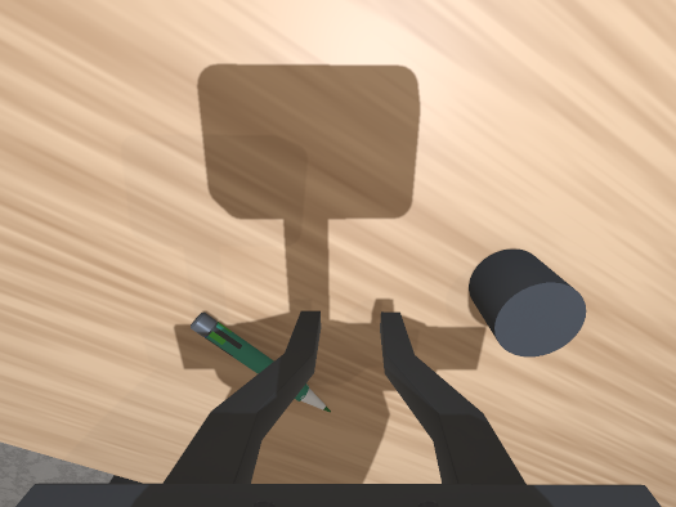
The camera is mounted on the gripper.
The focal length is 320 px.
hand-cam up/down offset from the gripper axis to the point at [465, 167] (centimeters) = up: 6
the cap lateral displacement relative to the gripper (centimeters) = right: 7
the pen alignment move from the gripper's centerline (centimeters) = left: 5, down: 3
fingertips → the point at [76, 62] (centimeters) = 14
